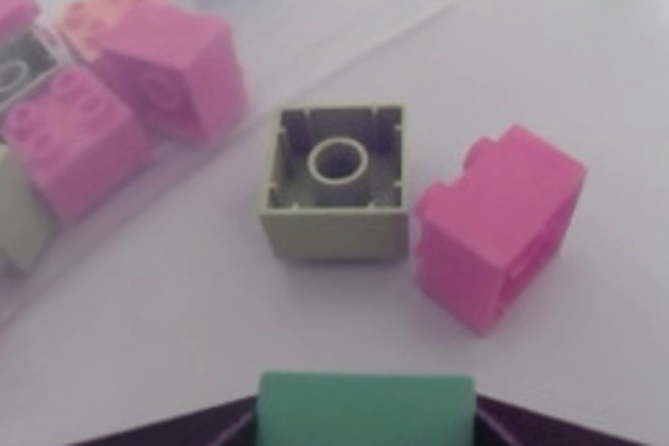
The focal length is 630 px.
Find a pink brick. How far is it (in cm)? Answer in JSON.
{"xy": [497, 227], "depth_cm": 11.6}
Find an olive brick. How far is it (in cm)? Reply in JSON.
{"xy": [335, 185], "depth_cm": 13.5}
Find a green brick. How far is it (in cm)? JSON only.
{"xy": [366, 430], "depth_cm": 9.1}
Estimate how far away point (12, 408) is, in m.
0.134
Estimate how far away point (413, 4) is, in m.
0.201
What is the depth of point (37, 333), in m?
0.145
